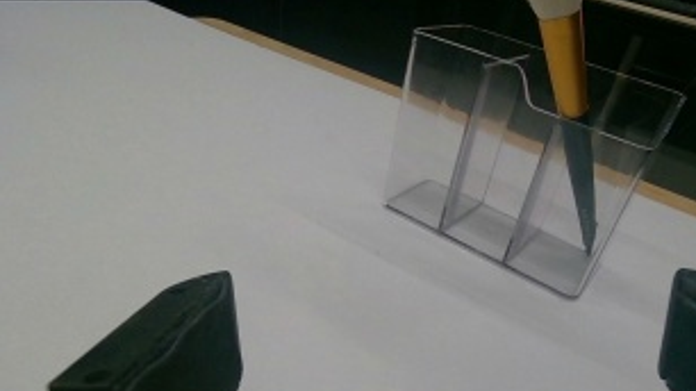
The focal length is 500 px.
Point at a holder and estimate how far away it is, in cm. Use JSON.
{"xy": [512, 176], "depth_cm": 24.7}
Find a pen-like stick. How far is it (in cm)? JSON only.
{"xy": [572, 89], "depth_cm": 21.0}
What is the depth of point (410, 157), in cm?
27.8
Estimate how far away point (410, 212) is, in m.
0.295
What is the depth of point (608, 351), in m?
0.234
